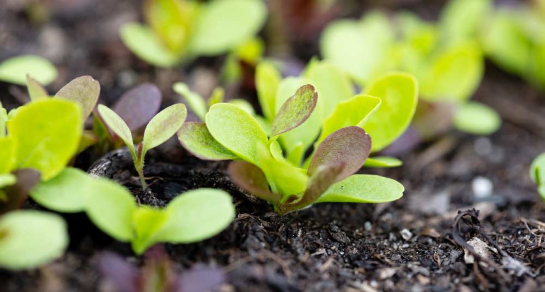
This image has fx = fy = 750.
### Would you mind estimating how wide the purple-tinged leaf at pixel (342,151) is? Tell me briefly.
0.4 in or so.

### Please estimate the real-world length of the rosette of leaves at pixel (330,144), taking its longest visible dimension. Tell me briefly.
About 1.8 in.

### the depth at the purple-tinged leaf at pixel (342,151)? Tell me briefly.
Roughly 6.2 in from the viewpoint.

